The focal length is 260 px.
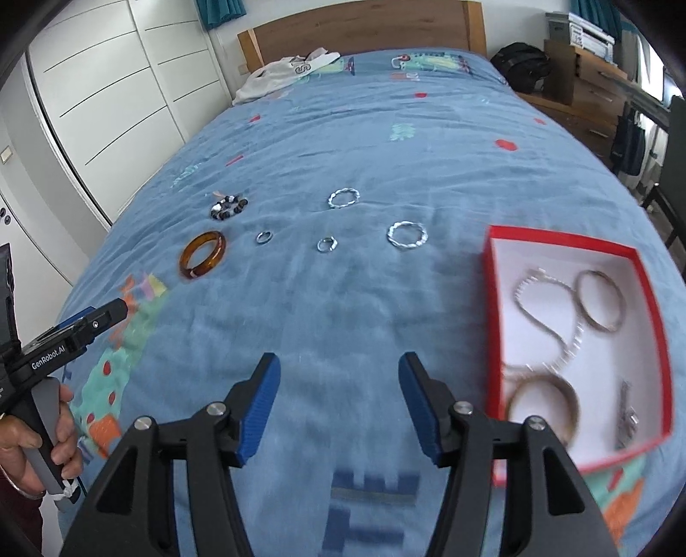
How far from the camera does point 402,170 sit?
0.337 meters

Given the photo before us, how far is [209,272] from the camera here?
29.8 cm

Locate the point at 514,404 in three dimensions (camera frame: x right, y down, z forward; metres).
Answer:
(0.131, 0.086, 0.150)

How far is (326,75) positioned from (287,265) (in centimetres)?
122.3

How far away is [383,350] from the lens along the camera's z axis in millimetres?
198

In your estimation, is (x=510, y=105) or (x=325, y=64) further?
(x=325, y=64)

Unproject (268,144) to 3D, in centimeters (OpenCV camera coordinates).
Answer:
(-15.4, -31.6, 50.2)

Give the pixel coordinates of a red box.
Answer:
[574,338]

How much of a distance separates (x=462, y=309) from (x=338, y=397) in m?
0.122

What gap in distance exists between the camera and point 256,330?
0.779 ft

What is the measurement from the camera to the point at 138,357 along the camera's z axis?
0.820 ft

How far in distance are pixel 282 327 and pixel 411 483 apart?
0.168 m

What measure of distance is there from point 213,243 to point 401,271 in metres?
0.251

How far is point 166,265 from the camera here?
0.331m

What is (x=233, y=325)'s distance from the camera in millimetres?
247

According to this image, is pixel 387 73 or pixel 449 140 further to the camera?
pixel 387 73

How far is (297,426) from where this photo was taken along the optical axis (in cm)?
18.0

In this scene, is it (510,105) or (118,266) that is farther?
(510,105)
